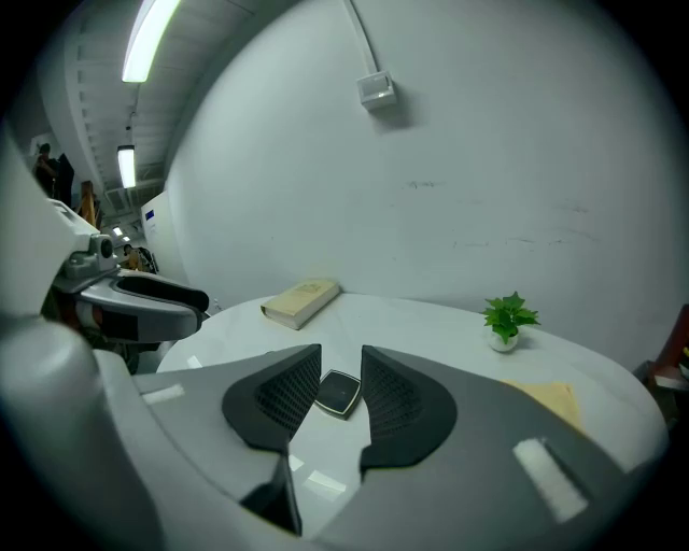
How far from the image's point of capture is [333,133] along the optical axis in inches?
15.82

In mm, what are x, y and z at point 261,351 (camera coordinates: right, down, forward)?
(-195, 192, 336)

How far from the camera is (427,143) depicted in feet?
1.018

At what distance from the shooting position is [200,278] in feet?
5.075

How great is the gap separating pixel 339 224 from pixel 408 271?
0.253 meters

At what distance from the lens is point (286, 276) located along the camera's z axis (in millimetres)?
703

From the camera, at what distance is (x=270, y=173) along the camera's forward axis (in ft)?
1.841

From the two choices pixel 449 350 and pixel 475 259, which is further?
pixel 475 259

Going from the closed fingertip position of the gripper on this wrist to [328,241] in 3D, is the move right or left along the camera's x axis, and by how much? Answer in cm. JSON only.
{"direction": "left", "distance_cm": 4.3}

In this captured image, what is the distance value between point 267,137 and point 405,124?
0.527 metres

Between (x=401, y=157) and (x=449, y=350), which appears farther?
(x=401, y=157)

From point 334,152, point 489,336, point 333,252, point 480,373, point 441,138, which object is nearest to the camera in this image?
point 480,373

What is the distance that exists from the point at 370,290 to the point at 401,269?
0.124 meters

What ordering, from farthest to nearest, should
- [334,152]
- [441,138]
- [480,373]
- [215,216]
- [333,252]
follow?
[215,216], [333,252], [334,152], [441,138], [480,373]

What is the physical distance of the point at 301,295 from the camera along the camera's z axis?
49.6 centimetres

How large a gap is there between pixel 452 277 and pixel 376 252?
0.226 metres

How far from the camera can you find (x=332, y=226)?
51.5cm

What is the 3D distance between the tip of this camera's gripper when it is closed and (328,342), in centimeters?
26.8

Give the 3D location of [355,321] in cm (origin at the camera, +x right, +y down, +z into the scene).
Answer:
(3.1, 13.4, 41.3)

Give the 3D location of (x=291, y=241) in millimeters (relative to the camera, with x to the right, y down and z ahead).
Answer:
(-209, -113, 623)

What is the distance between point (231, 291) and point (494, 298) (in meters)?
1.485

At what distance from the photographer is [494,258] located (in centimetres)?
32.3

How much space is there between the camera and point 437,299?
427 millimetres

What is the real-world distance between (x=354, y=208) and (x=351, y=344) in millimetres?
366

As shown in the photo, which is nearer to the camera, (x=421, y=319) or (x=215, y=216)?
(x=421, y=319)

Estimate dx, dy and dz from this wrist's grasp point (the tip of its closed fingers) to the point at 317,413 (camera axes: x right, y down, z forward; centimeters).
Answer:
(-3.3, 16.4, 9.0)

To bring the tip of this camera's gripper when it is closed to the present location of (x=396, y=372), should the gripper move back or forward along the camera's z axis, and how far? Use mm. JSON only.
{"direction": "back", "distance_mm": 38}
